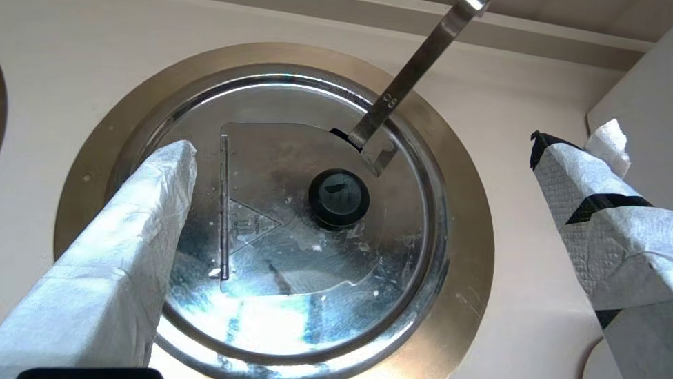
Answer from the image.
In three-dimensional space, how far apart are the surface at [427, 166] and the stainless lid near [296, 225]? Roughly is fine.
Somewhere around 12 cm.

Range to the surface at [258, 375]? Roughly is fine.
27 cm, roughly.

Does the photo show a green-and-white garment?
Nope

